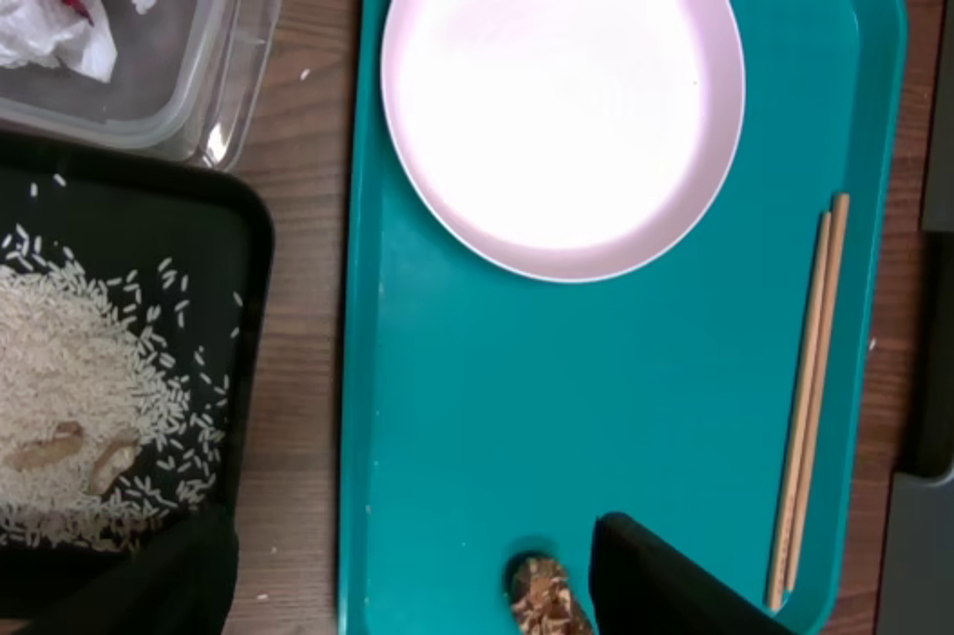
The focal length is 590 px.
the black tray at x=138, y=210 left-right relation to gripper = Left.
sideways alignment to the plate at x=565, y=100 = Right by 7.6 centimetres.
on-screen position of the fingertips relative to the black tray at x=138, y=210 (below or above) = Below.
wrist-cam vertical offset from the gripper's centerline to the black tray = Up by 0.5 centimetres.
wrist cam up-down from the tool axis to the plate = Up by 4.5 centimetres.
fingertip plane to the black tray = 18.2 centimetres.
